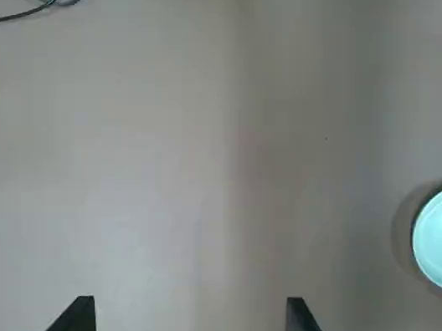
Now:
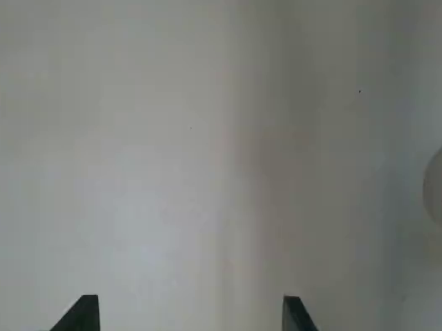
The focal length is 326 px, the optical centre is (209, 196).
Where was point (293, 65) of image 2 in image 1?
[261, 111]
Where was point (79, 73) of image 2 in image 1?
[50, 112]
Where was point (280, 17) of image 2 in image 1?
[249, 65]
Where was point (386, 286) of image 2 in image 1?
[353, 329]
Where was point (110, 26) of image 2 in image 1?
[82, 68]
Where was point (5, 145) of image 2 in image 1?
out of view
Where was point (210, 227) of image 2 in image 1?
[177, 268]
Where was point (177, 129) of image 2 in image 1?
[147, 169]
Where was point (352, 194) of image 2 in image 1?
[318, 237]
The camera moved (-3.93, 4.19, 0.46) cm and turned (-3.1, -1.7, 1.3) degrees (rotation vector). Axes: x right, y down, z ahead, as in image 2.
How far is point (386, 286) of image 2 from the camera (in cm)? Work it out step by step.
In image 1: (353, 329)
Lens distortion: small
Without the rotation = (353, 329) rotated by (3.1, 1.7, -1.3) degrees = (364, 307)
Shift in x = 364 - 386 = -22 px
Pixels from centre = 364 - 209 = 155 px
Depth = (focal length * move right - pixels from centre * move ahead) / shift = (326 * (-3.93) - 155 * 0.46) / (-22) = (-1281.18 - 71.3) / (-22) = -1352.48 / (-22) = 61.5 cm
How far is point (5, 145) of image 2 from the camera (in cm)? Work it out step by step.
In image 1: out of view, so can't triangulate
Depth ~ 56.6 cm
